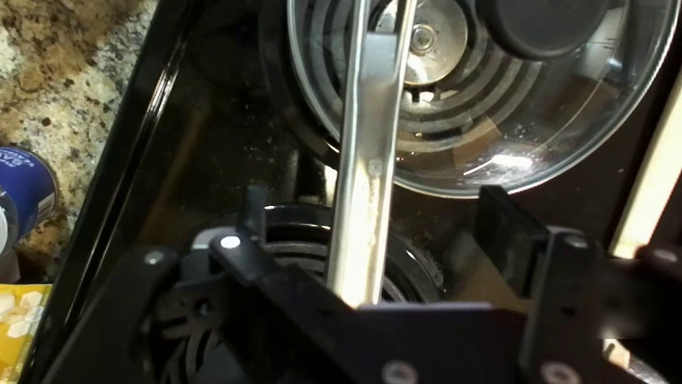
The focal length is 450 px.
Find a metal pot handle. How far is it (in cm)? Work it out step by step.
Pixel: (367, 155)
Edge pixels: (342, 134), (395, 141)
Span in the image = √((395 - 342)² + (141 - 134)²) = 53 px
Real span ≈ 2.0 cm
Distance from the camera = focal length · real span / span in the image = 450 · 2.0 / 53 = 17.0 cm
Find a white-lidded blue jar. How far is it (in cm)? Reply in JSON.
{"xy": [10, 187], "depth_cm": 29.1}
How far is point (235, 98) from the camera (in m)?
0.28
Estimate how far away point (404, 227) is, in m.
0.31
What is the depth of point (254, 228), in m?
0.13
